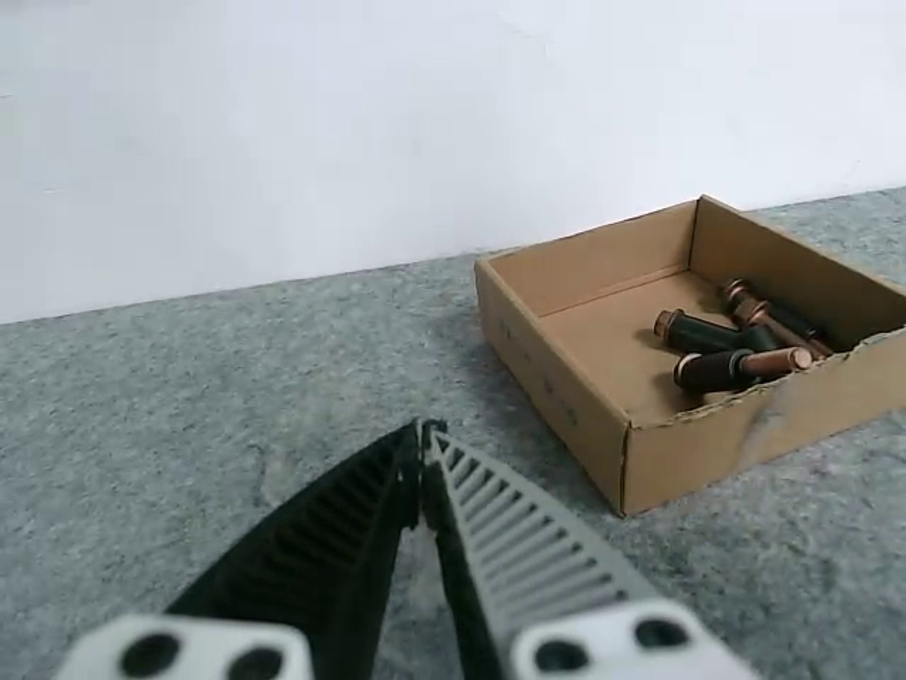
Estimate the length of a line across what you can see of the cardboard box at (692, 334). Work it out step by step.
Real size: about 16.0 cm
Endpoints: (529, 398), (855, 271)
Size in the image = sqrt((855 - 529)^2 + (398 - 271)^2) = 350 px
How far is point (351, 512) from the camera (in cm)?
10.4
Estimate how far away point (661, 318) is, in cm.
34.8
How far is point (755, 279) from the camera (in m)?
0.35
